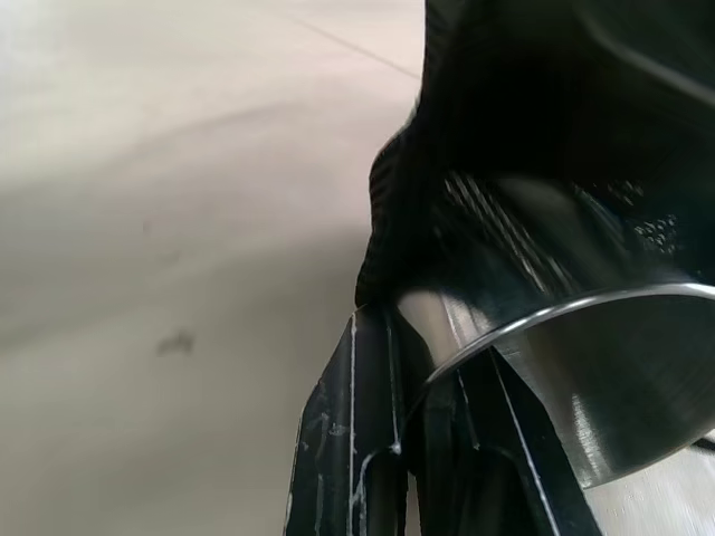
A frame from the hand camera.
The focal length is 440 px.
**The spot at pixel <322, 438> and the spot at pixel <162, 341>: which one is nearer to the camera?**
spot at pixel <322, 438>

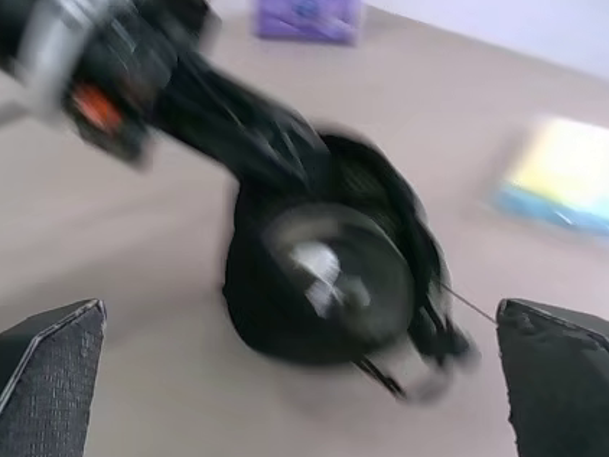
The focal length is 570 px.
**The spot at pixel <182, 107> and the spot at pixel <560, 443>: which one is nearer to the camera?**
spot at pixel <560, 443>

